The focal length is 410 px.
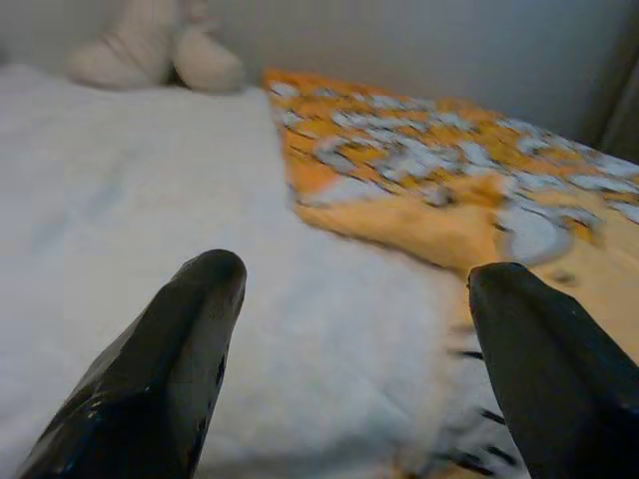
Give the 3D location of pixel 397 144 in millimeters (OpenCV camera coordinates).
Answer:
(163, -208, 874)

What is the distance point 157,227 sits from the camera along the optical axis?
50.2cm

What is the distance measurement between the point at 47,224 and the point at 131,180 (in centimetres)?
15.4

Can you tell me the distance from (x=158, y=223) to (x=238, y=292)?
1.470 feet

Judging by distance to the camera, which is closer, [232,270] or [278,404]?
[232,270]

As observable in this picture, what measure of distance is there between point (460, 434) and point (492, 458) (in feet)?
0.10

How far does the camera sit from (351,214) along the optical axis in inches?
20.62

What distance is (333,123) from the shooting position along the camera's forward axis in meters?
0.99

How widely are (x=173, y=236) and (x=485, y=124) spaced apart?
99.8cm

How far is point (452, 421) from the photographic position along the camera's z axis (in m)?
0.35

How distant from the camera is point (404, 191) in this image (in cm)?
63.8

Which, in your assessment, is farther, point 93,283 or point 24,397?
point 93,283

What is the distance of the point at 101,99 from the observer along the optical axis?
1.00 m

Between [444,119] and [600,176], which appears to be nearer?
[600,176]

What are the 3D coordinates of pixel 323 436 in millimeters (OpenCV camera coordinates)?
(2, 159, 331)

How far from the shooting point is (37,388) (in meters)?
0.31

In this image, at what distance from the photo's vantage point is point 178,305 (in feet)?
0.24
